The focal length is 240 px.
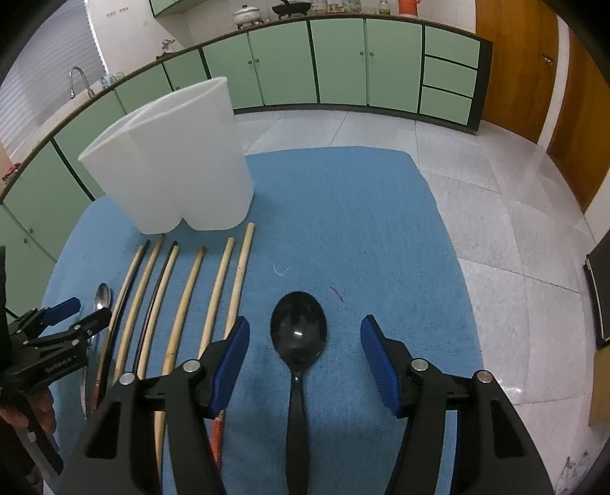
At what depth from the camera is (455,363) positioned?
120 mm

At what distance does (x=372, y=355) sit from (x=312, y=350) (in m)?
0.04

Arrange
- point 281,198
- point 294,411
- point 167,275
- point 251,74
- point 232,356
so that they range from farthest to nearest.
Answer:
1. point 251,74
2. point 281,198
3. point 167,275
4. point 294,411
5. point 232,356

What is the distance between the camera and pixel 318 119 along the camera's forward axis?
4.676ft

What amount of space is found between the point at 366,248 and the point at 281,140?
4.422 ft

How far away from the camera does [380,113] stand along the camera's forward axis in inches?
55.30

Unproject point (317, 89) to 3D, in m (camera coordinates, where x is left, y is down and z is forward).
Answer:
(-0.089, -1.263, 1.400)

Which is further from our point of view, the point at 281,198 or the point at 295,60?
the point at 295,60

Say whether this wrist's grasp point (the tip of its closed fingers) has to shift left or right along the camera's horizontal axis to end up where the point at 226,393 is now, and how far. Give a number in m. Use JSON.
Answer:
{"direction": "left", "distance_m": 0.030}

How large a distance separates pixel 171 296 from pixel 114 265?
0.12 metres

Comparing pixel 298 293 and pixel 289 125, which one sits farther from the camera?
pixel 289 125

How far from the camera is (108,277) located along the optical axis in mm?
200

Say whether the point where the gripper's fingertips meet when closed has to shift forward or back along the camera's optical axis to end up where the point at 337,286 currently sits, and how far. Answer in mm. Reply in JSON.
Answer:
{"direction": "forward", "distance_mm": 35}

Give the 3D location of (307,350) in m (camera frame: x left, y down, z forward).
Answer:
(-0.001, 0.051, 0.125)

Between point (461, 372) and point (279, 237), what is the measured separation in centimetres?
17.5

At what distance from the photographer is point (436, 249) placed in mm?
170

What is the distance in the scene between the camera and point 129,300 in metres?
0.18

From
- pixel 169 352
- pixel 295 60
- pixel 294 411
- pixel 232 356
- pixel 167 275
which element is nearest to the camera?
pixel 232 356

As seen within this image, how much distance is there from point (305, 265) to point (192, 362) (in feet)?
0.38

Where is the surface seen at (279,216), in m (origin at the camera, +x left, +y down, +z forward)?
(0.024, -0.039, 0.210)

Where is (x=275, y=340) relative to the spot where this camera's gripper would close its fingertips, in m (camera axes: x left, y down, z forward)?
(0.018, 0.011, 0.001)

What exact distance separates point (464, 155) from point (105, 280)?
1.61 m

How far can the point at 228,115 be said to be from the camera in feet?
0.47

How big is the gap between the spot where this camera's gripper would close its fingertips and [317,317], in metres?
0.008

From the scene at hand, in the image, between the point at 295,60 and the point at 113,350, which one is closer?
the point at 113,350

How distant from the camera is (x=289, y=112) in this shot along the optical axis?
5.189 feet

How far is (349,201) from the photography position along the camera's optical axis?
21.0cm
